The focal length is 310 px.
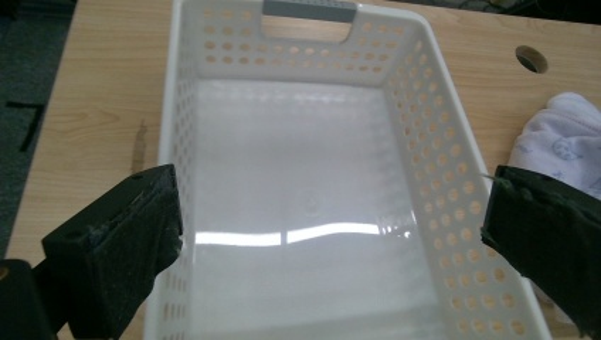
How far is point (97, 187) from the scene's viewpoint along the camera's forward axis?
23.3cm

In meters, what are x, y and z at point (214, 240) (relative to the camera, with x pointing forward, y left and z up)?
(0.234, 0.065, -0.053)

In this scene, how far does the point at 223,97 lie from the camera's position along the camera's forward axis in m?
0.289

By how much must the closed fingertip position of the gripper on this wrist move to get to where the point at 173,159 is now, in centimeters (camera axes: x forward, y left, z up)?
(6.8, 8.4, 0.8)

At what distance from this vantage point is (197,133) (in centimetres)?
26.8

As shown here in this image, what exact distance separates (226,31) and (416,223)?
0.765 feet

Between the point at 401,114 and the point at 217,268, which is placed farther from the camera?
the point at 401,114

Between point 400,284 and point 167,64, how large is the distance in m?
0.236

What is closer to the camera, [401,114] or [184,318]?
[184,318]

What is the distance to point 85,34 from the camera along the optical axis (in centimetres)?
29.1

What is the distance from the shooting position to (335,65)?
30.3 centimetres

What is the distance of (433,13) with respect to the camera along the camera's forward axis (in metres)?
0.414

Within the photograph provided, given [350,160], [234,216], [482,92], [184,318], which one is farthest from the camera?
[482,92]

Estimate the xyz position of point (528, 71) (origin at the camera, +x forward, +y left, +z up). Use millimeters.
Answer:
(402, -299, 130)

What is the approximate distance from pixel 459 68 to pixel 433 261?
24.9cm

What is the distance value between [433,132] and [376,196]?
2.87 inches

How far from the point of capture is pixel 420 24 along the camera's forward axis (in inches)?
10.62

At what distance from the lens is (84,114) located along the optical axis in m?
0.256

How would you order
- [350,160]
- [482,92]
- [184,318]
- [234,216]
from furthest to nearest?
1. [482,92]
2. [350,160]
3. [234,216]
4. [184,318]

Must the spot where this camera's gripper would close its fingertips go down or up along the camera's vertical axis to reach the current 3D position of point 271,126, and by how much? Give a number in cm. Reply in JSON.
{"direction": "up", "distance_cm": 4.2}

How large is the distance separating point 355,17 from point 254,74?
0.345 feet

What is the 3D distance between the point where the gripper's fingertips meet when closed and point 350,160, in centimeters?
18.0

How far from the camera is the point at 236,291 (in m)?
0.222

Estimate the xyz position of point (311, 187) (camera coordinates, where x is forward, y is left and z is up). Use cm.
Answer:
(26.8, -0.9, -1.5)

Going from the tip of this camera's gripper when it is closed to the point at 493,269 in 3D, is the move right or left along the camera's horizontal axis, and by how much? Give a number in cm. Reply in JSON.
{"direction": "right", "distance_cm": 11.9}

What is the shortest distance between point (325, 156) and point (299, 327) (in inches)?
5.64
